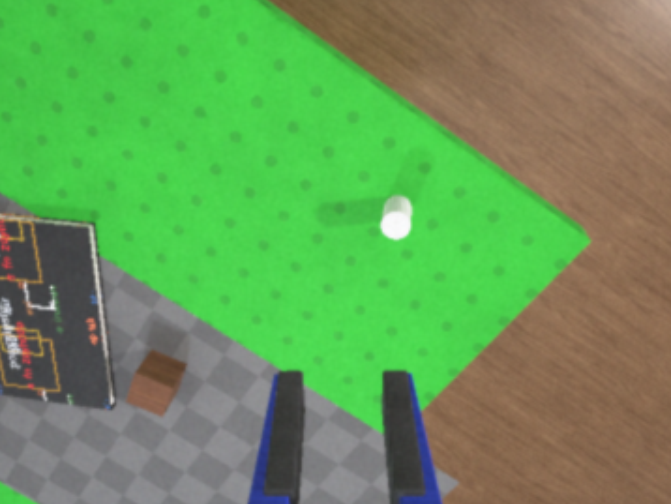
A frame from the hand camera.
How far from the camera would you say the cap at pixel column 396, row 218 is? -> 36.9 cm
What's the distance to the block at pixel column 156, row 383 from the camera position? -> 44.9 cm
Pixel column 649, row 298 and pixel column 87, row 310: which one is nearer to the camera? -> pixel column 87, row 310
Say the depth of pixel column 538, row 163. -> 125.1 cm
